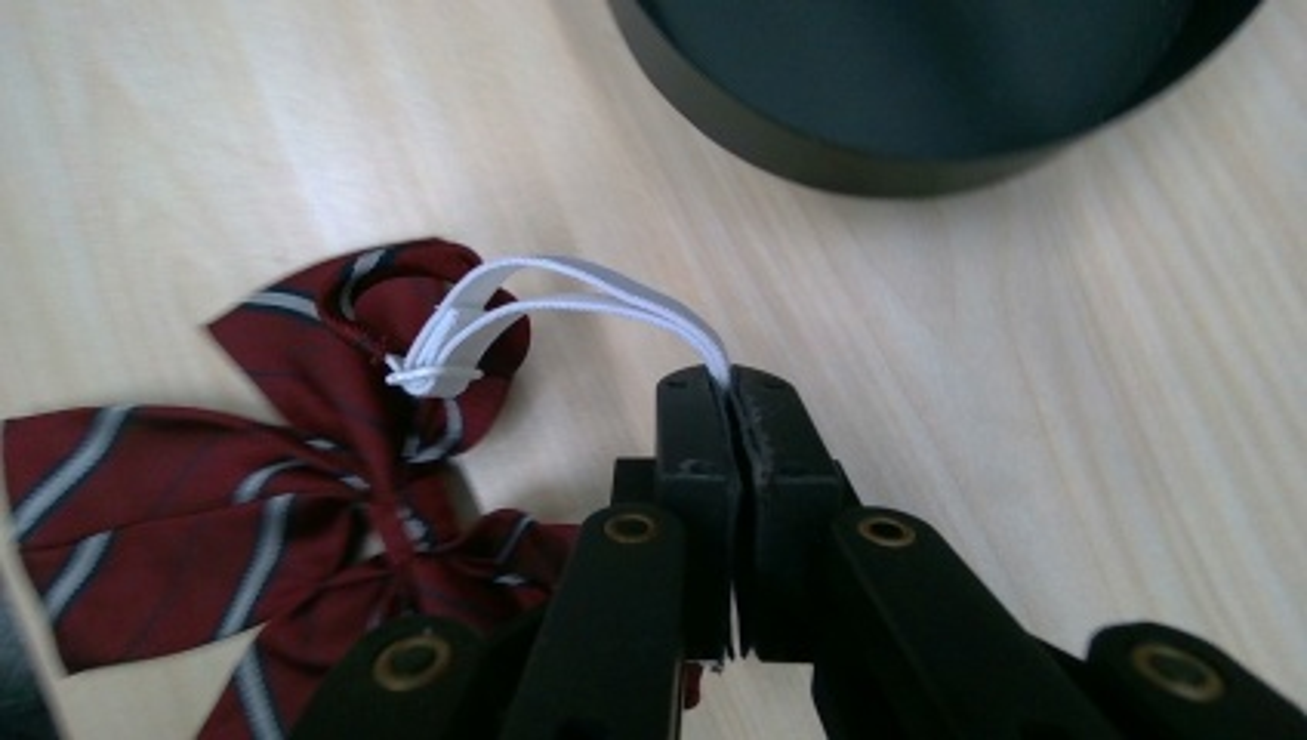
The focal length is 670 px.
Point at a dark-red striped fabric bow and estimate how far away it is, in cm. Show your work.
Location: (198, 516)
Edges: (53, 625), (503, 395)
Size in pixels = √((503 - 53)² + (625 - 395)²) = 505 px
True size ≈ 12.2 cm
Distance = focal length · true size / size in pixels = 670 · 12.2 / 505 = 16.2 cm
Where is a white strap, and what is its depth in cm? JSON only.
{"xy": [433, 371], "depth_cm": 14.6}
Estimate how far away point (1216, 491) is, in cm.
16.1
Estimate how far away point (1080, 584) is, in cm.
16.1
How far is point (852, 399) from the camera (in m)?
0.163
